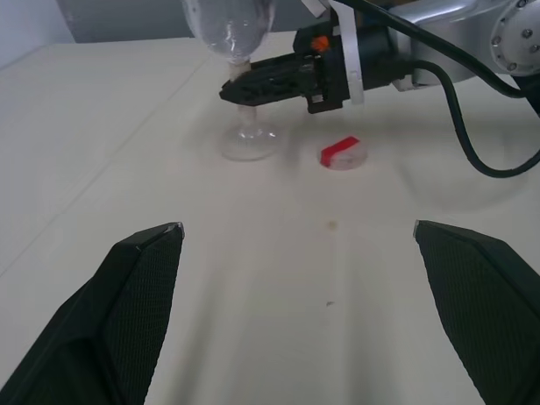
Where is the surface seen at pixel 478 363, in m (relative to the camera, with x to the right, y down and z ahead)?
(0.045, 0.035, 0.073)

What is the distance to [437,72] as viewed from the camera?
0.771ft

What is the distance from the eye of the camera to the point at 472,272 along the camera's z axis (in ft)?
0.245

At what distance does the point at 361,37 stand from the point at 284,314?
19.3 cm

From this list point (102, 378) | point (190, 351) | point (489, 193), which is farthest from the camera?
point (489, 193)

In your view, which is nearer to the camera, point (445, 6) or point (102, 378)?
point (102, 378)

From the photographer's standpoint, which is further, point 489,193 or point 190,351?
point 489,193

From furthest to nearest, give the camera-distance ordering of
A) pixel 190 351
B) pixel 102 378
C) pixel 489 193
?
pixel 489 193 → pixel 190 351 → pixel 102 378

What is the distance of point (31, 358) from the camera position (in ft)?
0.185

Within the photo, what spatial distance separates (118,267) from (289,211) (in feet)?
0.696

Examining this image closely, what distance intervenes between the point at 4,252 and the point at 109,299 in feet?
0.902

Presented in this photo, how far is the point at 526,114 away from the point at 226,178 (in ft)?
0.978

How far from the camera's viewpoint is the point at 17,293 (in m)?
0.239

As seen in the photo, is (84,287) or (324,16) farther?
(324,16)

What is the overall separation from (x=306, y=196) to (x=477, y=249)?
0.215 metres

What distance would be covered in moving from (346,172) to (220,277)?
147mm

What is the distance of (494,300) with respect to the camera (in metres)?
0.068

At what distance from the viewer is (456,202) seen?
0.267m

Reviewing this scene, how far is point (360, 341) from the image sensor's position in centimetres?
19.6

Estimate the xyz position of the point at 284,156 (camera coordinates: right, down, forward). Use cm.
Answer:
(1.4, -4.4, 33.3)

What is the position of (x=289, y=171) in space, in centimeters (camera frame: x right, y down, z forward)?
(1.8, -2.8, 31.4)

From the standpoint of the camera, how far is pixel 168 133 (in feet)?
1.285

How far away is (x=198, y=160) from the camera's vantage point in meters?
0.343
